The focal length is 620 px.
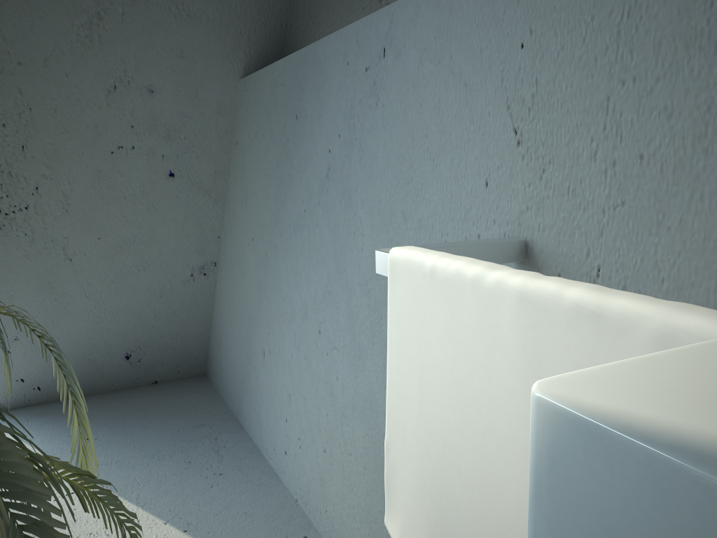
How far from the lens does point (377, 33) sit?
109cm

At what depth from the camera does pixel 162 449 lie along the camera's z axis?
2166mm

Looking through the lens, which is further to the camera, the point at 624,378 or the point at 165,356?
the point at 165,356

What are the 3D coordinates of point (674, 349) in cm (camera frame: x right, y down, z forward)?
(12, 3, 24)

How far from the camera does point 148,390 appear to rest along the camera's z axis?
108 inches

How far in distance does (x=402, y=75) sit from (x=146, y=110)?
3.62 feet

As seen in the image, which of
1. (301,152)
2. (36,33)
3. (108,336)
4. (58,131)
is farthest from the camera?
(108,336)

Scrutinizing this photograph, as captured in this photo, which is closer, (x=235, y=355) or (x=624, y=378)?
(x=624, y=378)

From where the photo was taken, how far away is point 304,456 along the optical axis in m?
1.70

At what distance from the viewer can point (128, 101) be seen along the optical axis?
1.82m

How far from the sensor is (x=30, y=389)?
100 inches

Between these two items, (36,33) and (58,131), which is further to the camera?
(58,131)

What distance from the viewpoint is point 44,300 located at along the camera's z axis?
2241mm

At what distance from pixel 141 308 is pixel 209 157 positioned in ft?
2.45

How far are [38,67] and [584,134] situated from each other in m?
1.52

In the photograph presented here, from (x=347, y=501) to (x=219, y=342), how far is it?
1274 mm

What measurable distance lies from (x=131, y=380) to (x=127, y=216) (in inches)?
37.5

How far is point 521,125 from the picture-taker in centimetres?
78

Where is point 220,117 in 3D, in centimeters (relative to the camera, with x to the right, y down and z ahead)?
(-44, -48, 197)

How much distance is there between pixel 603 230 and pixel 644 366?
0.49 metres

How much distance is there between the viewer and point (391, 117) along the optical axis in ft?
3.53

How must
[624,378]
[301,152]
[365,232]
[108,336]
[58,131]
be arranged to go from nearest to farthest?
[624,378] < [365,232] < [301,152] < [58,131] < [108,336]

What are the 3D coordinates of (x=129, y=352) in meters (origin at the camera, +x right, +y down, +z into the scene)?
(-0.96, 0.35, 2.61)
